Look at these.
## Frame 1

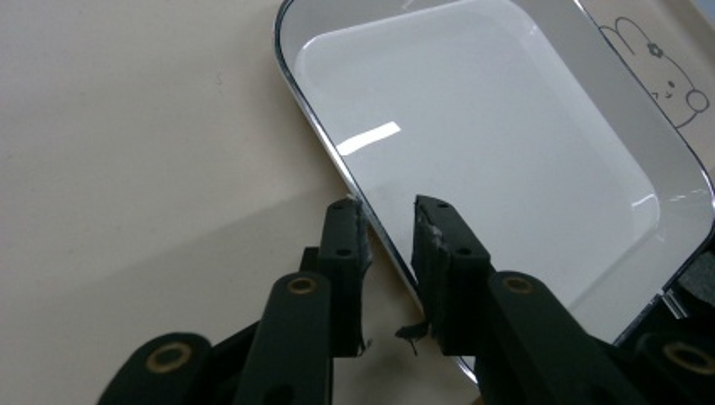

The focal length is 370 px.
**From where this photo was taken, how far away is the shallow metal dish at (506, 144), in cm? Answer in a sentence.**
From the lens, the shallow metal dish at (506, 144) is about 15.4 centimeters away.

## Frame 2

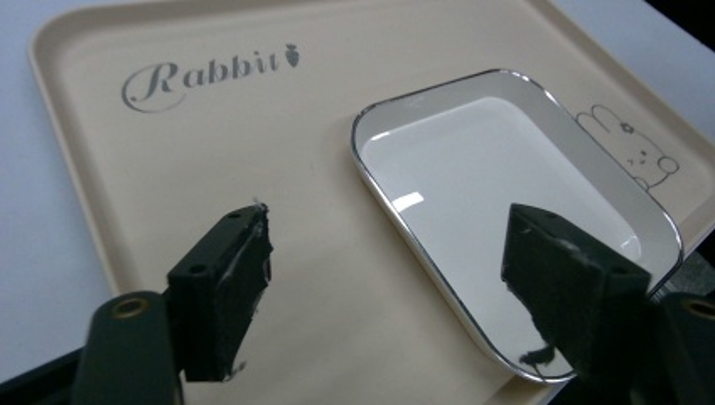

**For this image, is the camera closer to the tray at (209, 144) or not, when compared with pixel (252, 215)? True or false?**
False.

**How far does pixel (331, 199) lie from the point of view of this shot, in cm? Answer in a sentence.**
The z-distance from the camera to pixel (331, 199) is 17.7 centimeters.

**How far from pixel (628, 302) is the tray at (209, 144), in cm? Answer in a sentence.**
A string stretched from the tray at (209, 144) to pixel (628, 302) would measure 16.8 centimeters.

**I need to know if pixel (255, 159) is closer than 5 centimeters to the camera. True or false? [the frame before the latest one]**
False.

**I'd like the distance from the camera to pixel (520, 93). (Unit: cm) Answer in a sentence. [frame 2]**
The picture puts pixel (520, 93) at a depth of 26.1 centimeters.

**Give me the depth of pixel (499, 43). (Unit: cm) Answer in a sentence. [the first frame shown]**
Judging by eye, pixel (499, 43) is 17.4 centimeters from the camera.

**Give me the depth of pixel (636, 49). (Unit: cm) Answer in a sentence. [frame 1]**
The depth of pixel (636, 49) is 20.8 centimeters.

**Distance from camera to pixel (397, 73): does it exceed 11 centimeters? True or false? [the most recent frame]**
True.

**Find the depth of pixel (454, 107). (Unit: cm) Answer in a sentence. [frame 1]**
Pixel (454, 107) appears at a camera distance of 15.1 centimeters.

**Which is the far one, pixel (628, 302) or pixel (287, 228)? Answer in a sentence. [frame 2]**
Between pixel (628, 302) and pixel (287, 228), the more distant from the lens is pixel (287, 228).

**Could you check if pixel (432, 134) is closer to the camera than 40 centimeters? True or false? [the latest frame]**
True.

